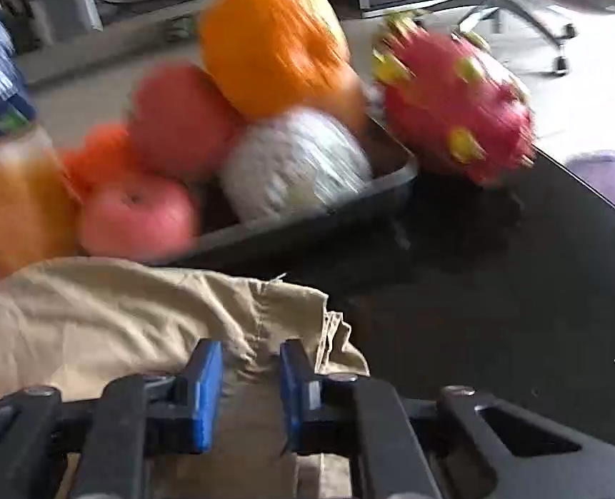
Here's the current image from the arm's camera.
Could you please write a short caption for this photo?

A robot gripper reaches over tan fabric near a tray of colourful fruit.

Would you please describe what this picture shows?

A black gripper with blue-edged fingers is over a piece of tan cloth on a dark table, with a black tray of round fruit-like items and a pink dragon fruit behind it.

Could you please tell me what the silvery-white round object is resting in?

A black tray

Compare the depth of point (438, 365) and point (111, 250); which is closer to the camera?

point (438, 365)

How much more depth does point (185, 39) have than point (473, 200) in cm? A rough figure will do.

172 centimeters

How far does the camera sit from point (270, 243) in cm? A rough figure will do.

32 centimeters

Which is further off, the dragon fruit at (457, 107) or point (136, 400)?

the dragon fruit at (457, 107)

